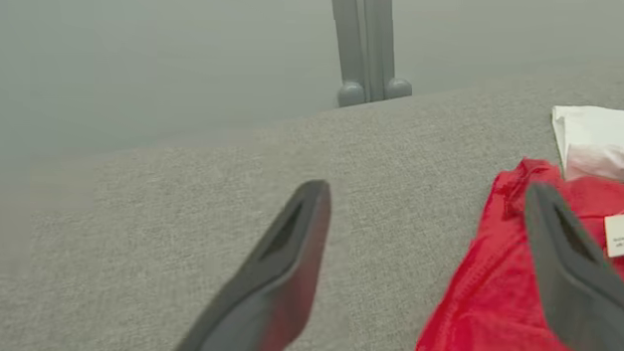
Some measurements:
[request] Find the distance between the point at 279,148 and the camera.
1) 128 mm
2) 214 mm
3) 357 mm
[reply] 3) 357 mm
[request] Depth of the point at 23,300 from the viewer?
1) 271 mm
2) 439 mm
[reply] 1) 271 mm
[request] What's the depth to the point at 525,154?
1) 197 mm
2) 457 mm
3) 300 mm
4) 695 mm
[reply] 3) 300 mm
